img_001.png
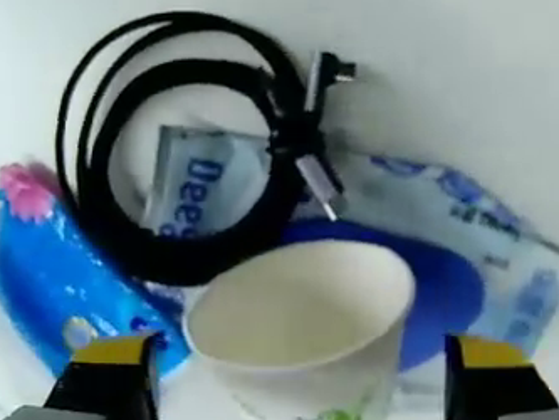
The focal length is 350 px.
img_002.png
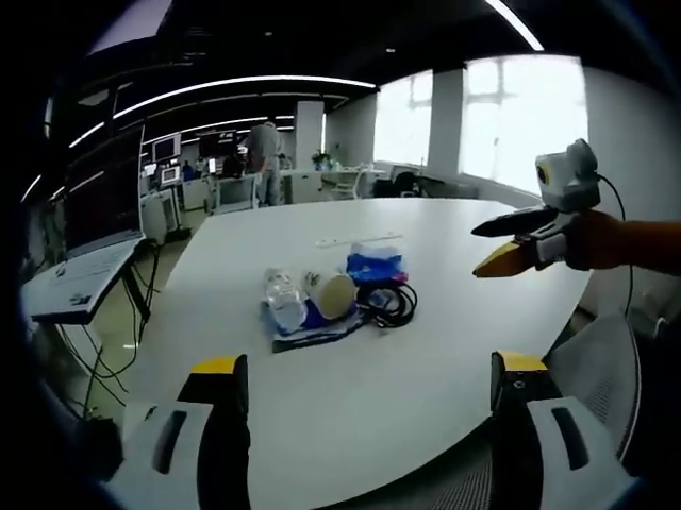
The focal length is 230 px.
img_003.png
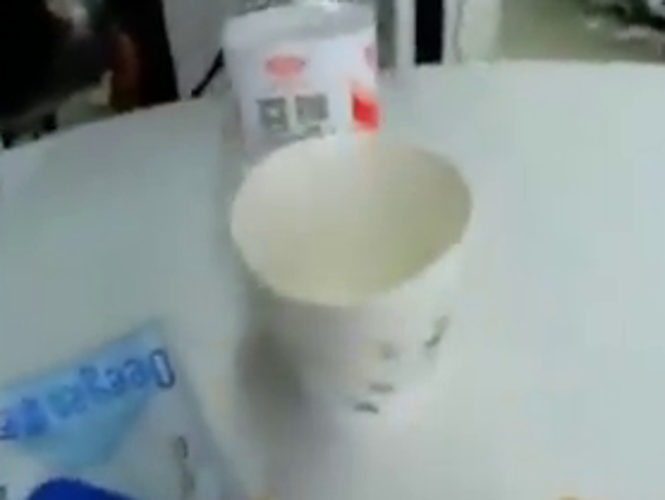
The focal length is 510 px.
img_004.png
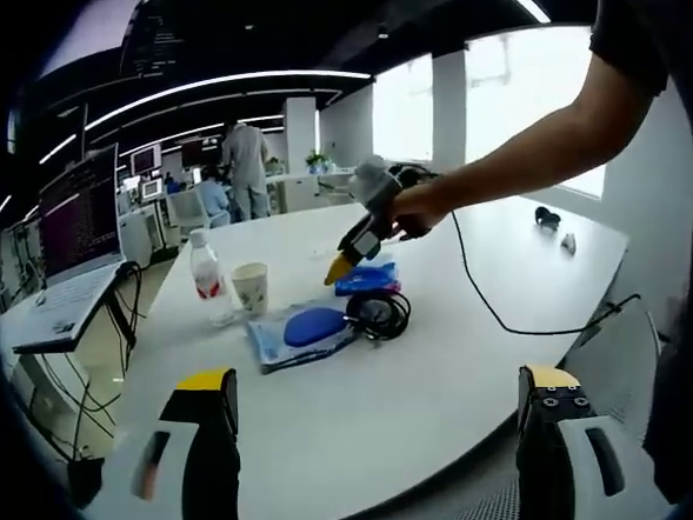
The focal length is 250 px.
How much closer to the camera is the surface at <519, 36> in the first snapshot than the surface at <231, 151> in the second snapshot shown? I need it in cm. 243.0 cm
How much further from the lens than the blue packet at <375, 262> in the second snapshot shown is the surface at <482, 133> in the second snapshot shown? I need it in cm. 169.3 cm
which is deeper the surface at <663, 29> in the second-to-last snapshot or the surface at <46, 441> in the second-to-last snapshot the surface at <663, 29> in the second-to-last snapshot
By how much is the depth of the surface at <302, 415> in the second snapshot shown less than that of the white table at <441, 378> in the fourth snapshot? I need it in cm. 7.6 cm
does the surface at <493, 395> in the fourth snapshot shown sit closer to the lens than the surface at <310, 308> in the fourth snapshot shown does yes
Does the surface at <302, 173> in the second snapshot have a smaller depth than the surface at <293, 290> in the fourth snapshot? no
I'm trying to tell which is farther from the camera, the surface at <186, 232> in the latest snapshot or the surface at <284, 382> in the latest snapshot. the surface at <186, 232> in the latest snapshot
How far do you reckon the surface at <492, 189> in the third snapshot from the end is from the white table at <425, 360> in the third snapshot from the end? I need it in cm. 266.4 cm
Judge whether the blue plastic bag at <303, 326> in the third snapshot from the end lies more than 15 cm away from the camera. yes
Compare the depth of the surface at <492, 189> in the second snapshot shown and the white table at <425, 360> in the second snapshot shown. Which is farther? the surface at <492, 189> in the second snapshot shown
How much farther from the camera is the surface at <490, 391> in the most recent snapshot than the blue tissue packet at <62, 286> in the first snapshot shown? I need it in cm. 10.1 cm
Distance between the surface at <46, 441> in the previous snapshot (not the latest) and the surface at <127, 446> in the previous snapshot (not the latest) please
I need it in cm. 4.0 cm
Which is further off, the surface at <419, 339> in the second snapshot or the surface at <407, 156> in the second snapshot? the surface at <407, 156> in the second snapshot
